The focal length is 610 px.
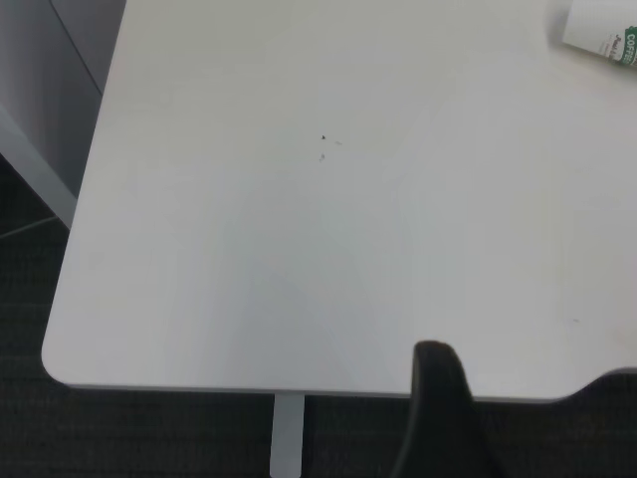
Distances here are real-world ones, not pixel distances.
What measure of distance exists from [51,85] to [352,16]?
0.33 meters

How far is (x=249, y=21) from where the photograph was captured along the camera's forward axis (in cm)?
63.3

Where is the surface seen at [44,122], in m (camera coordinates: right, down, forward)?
(-0.283, -0.124, 0.620)

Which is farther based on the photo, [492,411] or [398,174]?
[492,411]

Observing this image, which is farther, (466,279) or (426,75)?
(426,75)

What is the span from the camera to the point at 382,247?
50.8cm

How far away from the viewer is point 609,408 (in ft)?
4.57

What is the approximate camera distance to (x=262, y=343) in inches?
18.74

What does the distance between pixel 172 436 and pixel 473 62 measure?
1124 mm

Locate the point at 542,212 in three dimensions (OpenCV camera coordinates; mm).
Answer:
(184, -29, 518)

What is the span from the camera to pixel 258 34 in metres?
0.62

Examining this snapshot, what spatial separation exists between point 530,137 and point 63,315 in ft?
1.40

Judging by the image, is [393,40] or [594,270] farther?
[393,40]

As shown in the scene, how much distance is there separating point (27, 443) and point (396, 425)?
2.766 ft

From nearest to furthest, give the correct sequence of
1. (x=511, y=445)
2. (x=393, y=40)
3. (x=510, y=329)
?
(x=510, y=329)
(x=393, y=40)
(x=511, y=445)

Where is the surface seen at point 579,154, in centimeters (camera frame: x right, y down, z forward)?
(22.5, -8.1, 54.3)

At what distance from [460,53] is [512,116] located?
88mm

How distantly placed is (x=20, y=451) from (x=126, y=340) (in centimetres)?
113.5

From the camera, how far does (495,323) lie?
47.6cm

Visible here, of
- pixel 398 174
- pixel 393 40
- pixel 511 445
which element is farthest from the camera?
pixel 511 445

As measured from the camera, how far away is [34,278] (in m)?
1.59

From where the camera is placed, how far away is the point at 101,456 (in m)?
1.39

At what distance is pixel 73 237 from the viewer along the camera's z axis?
52.3cm
